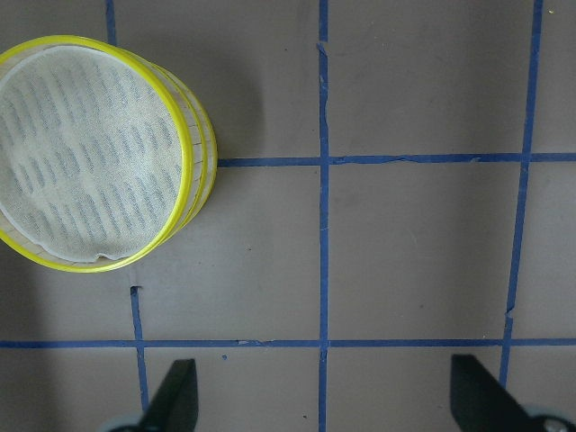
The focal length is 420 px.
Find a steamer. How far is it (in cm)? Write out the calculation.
Location: (90, 152)
Endpoints: (108, 45), (108, 270)
Apparent span = 270 − 45 = 225 px
Physical span ≈ 20.6 cm
Distance from the camera = focal length × physical span ÷ apparent span = 420 × 20.6 ÷ 225 = 38.5 cm
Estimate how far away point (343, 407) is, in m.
0.558
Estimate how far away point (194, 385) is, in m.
0.144
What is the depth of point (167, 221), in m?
0.386
